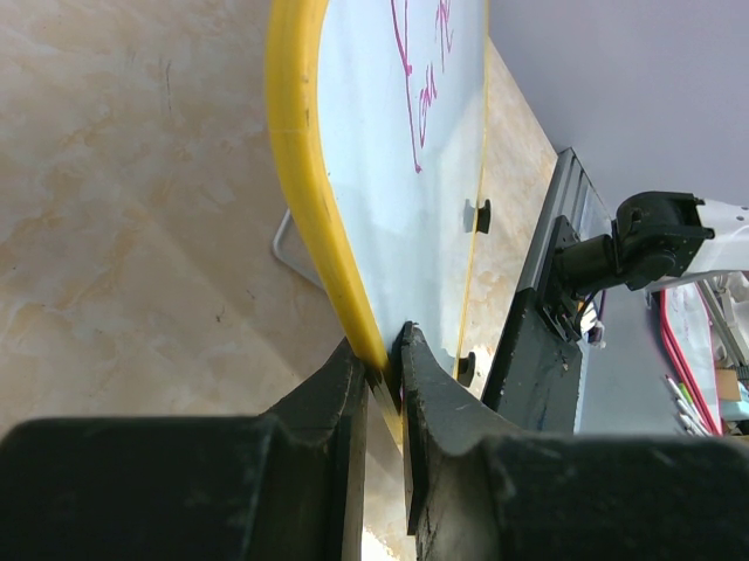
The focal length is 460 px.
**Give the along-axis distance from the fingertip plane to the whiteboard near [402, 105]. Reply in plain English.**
Close to 2.8 cm.

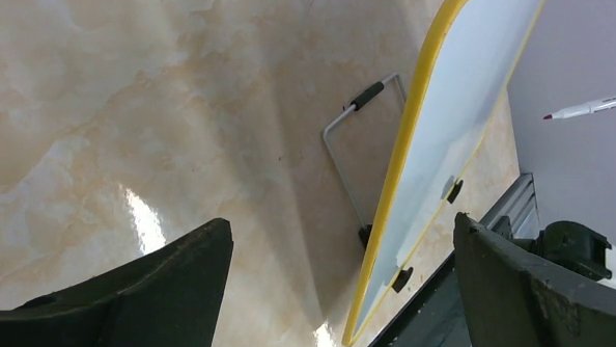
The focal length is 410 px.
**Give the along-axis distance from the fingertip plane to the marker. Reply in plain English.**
Close to 17.8 cm.

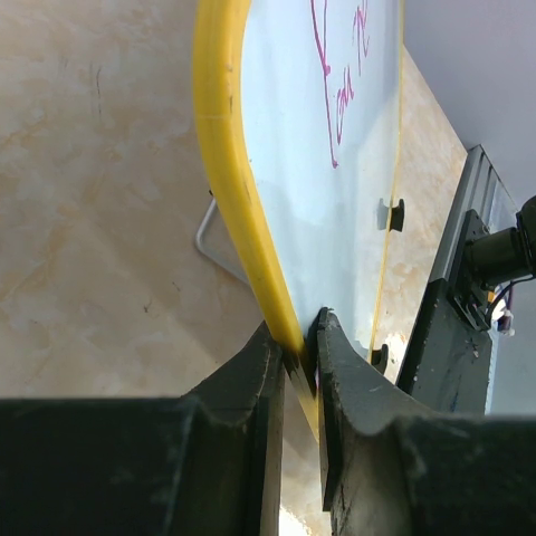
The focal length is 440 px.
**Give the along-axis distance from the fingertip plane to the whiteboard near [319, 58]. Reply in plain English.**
Close to 3.7 cm.

